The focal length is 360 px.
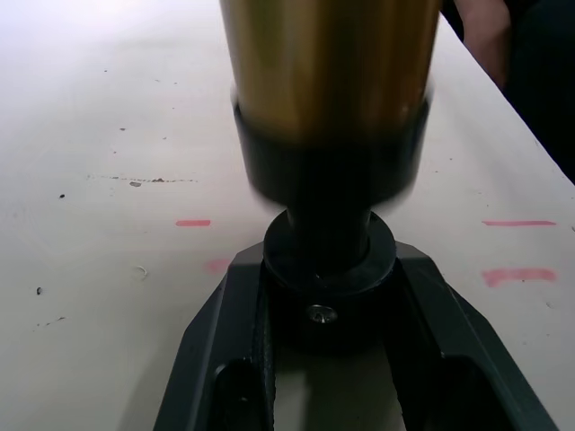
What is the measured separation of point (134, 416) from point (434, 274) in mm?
73

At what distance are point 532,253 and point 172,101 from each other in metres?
0.163

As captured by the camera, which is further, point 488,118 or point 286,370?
point 488,118

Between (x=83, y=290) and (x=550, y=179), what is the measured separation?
0.548 feet

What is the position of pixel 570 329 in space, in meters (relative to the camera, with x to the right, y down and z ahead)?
(0.075, 0.031, 0.092)

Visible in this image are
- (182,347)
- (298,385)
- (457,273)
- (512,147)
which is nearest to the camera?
(182,347)

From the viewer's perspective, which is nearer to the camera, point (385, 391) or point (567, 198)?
point (385, 391)

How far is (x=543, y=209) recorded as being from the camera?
4.84 inches

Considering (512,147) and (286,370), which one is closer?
(286,370)

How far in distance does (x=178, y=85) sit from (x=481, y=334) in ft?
0.582

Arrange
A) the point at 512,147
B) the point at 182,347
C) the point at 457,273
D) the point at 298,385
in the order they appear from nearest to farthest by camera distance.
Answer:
the point at 182,347
the point at 298,385
the point at 457,273
the point at 512,147

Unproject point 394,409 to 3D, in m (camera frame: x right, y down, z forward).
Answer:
(0.024, 0.044, 0.079)

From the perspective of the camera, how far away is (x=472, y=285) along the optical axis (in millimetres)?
103

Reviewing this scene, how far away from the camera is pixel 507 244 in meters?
0.112

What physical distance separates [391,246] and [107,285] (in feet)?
0.264

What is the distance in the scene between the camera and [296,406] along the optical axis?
0.080m

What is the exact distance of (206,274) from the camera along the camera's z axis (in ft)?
0.345

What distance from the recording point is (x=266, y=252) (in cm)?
7.7

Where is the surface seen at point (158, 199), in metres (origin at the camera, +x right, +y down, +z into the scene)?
(-0.046, -0.005, 0.127)

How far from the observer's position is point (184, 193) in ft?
0.425

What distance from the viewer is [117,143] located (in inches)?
6.03

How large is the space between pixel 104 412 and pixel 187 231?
55 millimetres

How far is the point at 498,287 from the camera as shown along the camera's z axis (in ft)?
0.333
